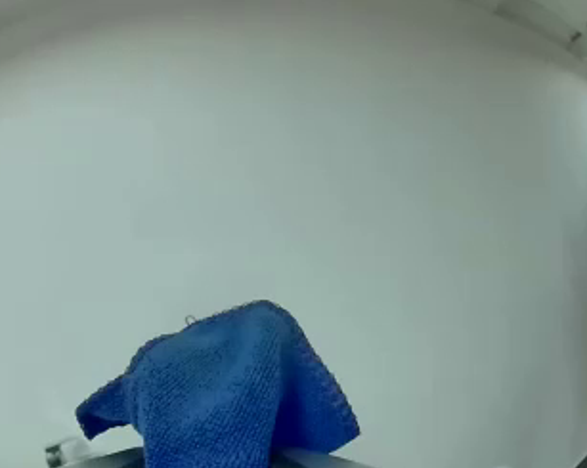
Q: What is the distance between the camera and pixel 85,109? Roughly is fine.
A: 1.04 meters
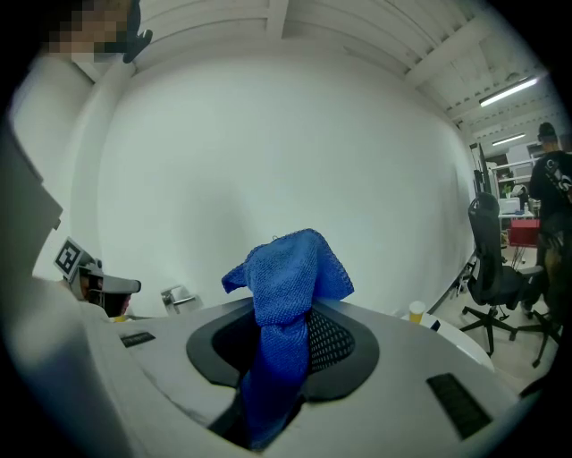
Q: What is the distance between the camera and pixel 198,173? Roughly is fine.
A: 0.60 meters
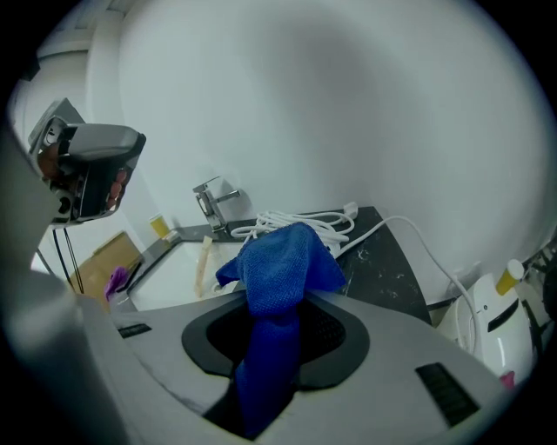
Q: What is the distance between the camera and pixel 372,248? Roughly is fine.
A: 0.22 meters
